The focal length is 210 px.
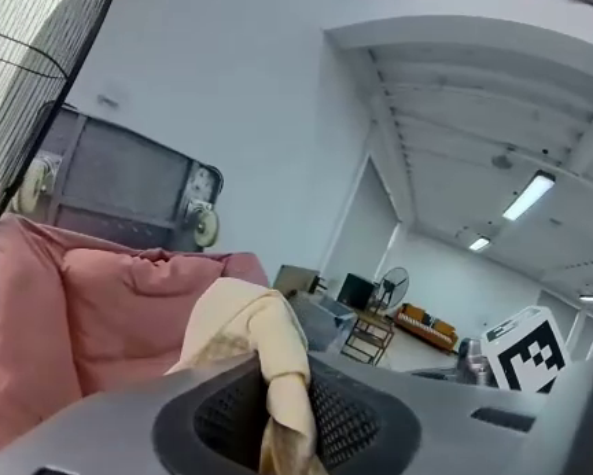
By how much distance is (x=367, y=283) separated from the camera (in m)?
2.767

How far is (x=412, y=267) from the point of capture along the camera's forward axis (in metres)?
5.255

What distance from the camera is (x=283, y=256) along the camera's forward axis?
1658 millimetres

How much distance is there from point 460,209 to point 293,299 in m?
3.970

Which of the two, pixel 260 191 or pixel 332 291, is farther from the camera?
pixel 332 291

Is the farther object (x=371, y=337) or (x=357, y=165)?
(x=371, y=337)

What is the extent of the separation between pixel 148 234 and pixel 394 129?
287.5cm

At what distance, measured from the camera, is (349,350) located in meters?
2.698

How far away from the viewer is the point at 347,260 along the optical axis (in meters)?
3.164

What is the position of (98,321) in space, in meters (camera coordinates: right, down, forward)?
(-0.340, 0.142, 0.250)

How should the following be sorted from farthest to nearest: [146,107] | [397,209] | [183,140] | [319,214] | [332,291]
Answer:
[397,209]
[332,291]
[319,214]
[183,140]
[146,107]

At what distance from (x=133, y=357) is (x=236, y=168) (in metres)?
0.975

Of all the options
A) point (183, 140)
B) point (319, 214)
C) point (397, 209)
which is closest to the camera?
point (183, 140)

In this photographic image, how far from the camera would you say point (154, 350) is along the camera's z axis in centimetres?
34.4

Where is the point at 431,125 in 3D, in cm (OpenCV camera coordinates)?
(154.0, -127.9, 203.5)

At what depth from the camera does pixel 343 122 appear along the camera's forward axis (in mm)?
1731

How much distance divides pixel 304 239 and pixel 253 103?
44.93 inches

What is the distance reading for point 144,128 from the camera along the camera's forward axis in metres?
0.652

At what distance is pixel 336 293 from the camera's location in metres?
3.239

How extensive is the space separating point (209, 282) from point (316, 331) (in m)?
1.349

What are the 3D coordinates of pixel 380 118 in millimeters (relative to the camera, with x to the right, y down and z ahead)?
(940, -1314, 2092)

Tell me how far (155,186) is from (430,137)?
2.902 meters
